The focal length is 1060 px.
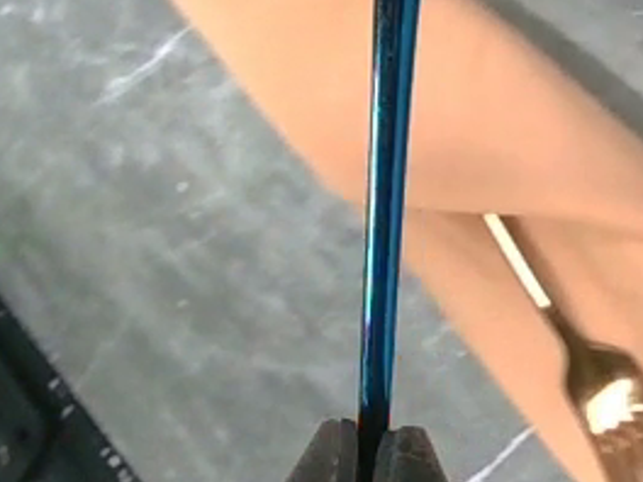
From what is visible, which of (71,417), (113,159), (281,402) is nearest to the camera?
(281,402)

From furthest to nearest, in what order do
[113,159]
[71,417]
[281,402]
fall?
1. [71,417]
2. [113,159]
3. [281,402]

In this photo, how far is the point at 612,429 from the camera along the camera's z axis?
28.5 centimetres

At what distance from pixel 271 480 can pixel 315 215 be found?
0.106 m

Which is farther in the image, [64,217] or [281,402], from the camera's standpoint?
[64,217]

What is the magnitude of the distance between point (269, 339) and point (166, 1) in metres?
0.123

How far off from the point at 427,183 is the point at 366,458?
167 mm

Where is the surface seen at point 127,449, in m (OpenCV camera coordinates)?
(-0.079, 0.086, 0.441)

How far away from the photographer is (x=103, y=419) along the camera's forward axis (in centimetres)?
44.6

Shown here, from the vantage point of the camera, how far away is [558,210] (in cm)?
26.5

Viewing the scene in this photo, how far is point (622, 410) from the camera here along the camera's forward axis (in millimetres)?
282

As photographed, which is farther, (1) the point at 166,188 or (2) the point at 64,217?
(2) the point at 64,217

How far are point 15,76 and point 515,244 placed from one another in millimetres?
238

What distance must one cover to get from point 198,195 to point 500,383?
0.457ft

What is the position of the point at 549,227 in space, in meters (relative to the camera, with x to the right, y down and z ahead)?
(0.062, -0.003, 0.283)

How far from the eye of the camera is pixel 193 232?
1.289 feet

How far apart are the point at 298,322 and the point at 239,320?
0.090 ft

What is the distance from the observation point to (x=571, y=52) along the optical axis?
290 millimetres

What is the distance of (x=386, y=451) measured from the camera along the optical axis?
12.8 cm

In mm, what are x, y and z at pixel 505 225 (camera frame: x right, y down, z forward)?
(51, -4, 291)

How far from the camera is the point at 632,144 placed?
266 mm

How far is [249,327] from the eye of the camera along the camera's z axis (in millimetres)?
385
